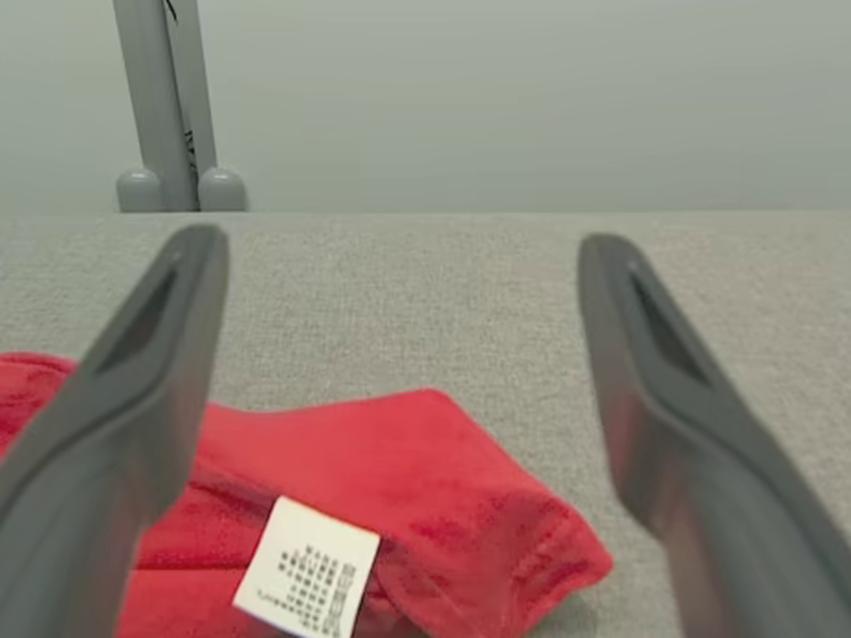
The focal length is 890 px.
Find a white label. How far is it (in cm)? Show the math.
Pixel: (309, 571)
Opposite edges: (287, 632), (333, 518)
Span in pixels = sqrt((333 - 287)^2 + (632 - 518)^2) = 123 px
Real span ≈ 2.5 cm
Distance from the camera = focal length * real span / span in pixels = 890 * 2.5 / 123 = 18.1 cm
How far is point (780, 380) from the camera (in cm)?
32.9
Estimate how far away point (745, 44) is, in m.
0.68
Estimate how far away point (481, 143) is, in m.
0.73
